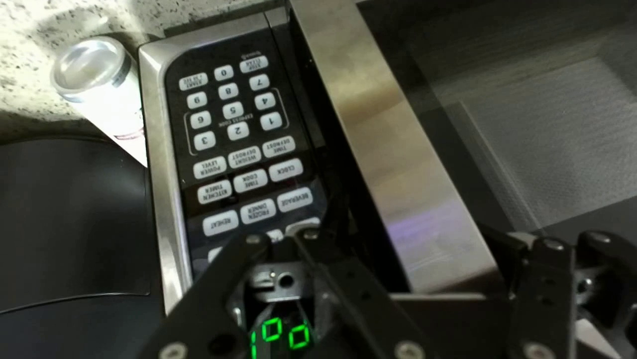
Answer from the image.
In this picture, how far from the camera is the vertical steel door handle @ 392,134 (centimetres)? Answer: about 15.1 centimetres
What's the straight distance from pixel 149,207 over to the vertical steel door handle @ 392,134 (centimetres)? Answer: about 25.0 centimetres
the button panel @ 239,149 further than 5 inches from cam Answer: yes
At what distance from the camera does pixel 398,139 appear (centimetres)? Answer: about 15.0 centimetres
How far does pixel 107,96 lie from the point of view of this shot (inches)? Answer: about 9.4 inches
